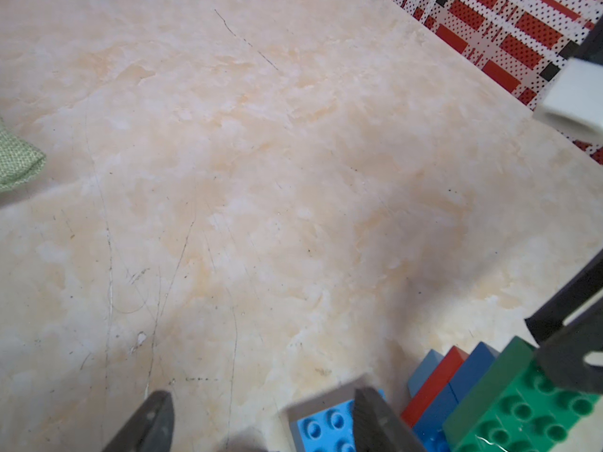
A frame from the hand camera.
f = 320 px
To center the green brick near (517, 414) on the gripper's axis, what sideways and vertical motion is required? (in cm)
11.6cm to the right, then 5.0cm down
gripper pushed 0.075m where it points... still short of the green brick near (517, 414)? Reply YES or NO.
NO
